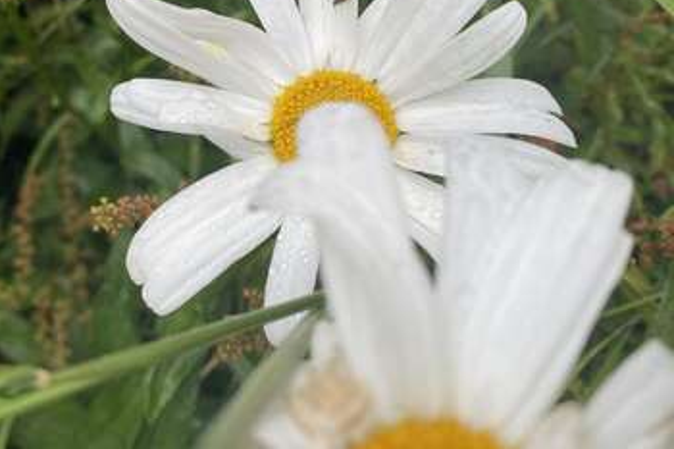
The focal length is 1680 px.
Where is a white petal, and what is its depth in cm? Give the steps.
Pixel: (366, 257)
Endpoints: (316, 110), (416, 415)
Size in the image = sqrt((416 - 316)^2 + (415 - 110)^2) = 321 px
Physical size ≈ 3.8 cm
Distance = focal length * physical size / size in the image = 1680 * 3.8 / 321 = 19.9 cm
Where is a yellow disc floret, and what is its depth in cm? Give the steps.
Pixel: (322, 95)
Endpoints: (270, 120), (380, 91)
Size in the image = sqrt((380 - 270)^2 + (120 - 91)^2) = 114 px
Physical size ≈ 1.8 cm
Distance = focal length * physical size / size in the image = 1680 * 1.8 / 114 = 26.5 cm
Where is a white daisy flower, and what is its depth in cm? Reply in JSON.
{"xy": [316, 72], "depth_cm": 27.1}
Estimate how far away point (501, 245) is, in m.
0.209
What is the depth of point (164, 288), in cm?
24.6
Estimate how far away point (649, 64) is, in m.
0.348
